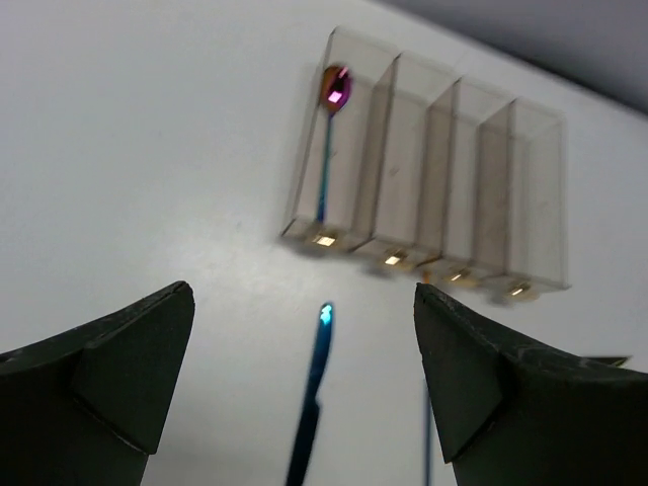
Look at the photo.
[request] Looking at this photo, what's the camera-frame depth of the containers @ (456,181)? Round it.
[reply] ~50 cm
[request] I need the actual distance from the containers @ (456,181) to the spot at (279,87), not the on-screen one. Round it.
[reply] ~25 cm
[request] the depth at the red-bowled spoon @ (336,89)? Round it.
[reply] ~46 cm
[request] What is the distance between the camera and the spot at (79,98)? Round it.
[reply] ~40 cm
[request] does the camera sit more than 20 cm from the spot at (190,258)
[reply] yep
